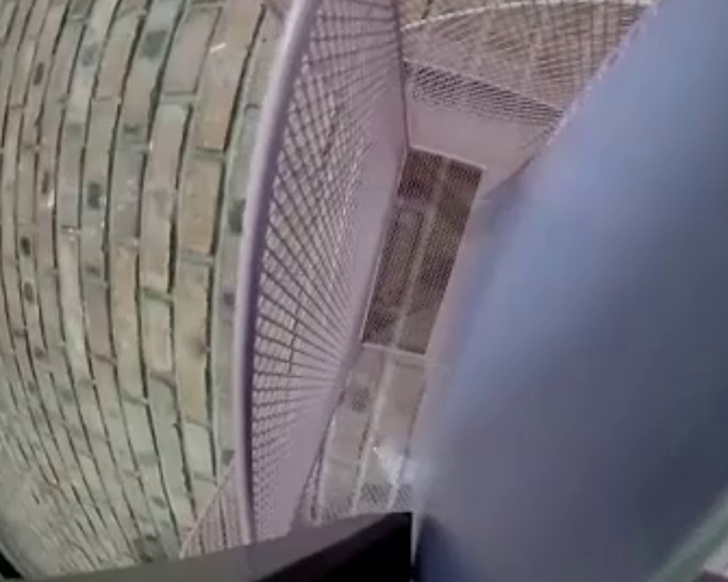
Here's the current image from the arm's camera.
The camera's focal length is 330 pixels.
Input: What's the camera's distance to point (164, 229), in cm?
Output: 40
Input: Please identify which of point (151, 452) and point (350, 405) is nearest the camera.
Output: point (350, 405)
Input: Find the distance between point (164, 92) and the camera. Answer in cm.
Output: 36
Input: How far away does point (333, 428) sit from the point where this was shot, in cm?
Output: 44
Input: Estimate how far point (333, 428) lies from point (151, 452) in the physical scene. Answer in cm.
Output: 35
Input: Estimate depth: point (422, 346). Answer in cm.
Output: 39
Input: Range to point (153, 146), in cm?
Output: 38
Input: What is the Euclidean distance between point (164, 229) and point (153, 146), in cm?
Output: 10
